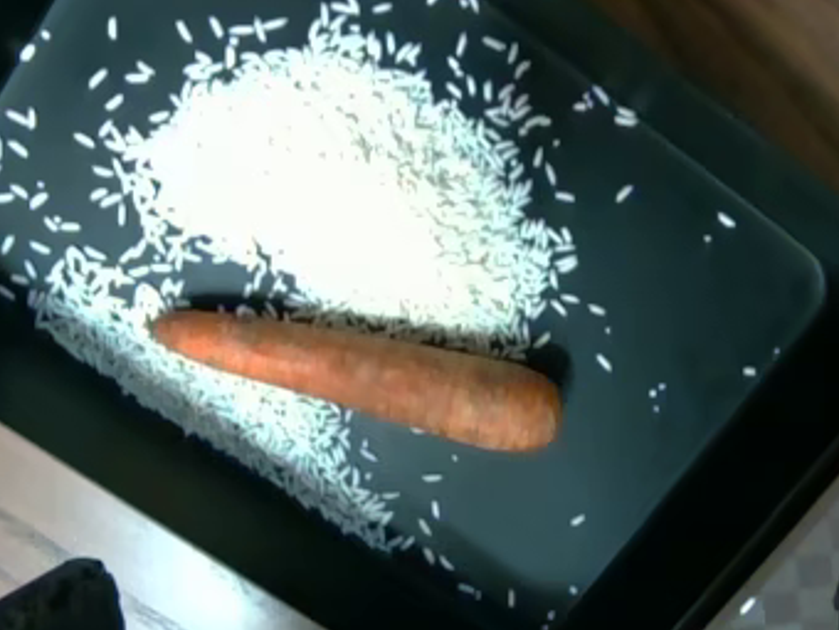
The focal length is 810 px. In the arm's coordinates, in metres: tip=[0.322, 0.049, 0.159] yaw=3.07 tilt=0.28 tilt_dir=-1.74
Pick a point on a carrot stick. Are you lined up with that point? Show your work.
Carrot stick: pixel (482, 401)
Spot straight below the gripper: (458, 328)
Error right in the picture ≈ 0.007 m
Error up in the picture ≈ -0.018 m
Picture right, in the arm's axes = (cos(yaw), sin(yaw)) = (cos(3.07), sin(3.07)) = (-0.997, 0.072)
Picture up, in the arm's axes = (-sin(yaw), cos(yaw)) = (-0.072, -0.997)
Move = error right × picture right + error up × picture up = 0.007 × (-0.997, 0.072) + (-0.018) × (-0.072, -0.997) = (-0.006, 0.018) m
Goal = tip + move = (0.322, 0.049) + (-0.006, 0.018) = (0.316, 0.067) m
Length of the move = √((-0.006)² + 0.018²) = 0.019 m
Lined up (within 0.02 m)? 0.019 < 0.02, so yes
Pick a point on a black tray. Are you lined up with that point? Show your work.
Black tray: pixel (783, 300)
Spot straight below the gripper: (458, 328)
Error right in the picture ≈ 0.105 m
Error up in the picture ≈ 0.010 m
Picture right, in the arm's axes = (cos(yaw), sin(yaw)) = (cos(3.07), sin(3.07)) = (-0.997, 0.072)
Picture up, in the arm's axes = (-sin(yaw), cos(yaw)) = (-0.072, -0.997)
Move = error right × picture right + error up × picture up = 0.105 × (-0.997, 0.072) + 0.010 × (-0.072, -0.997) = (-0.105, -0.002) m
Goal = tip + move = (0.322, 0.049) + (-0.105, -0.002) = (0.217, 0.047) m
Length of the move = √((-0.105)² + (-0.002)²) = 0.105 m
Lined up (within 0.02 m)? 0.105 ≥ 0.02, so no
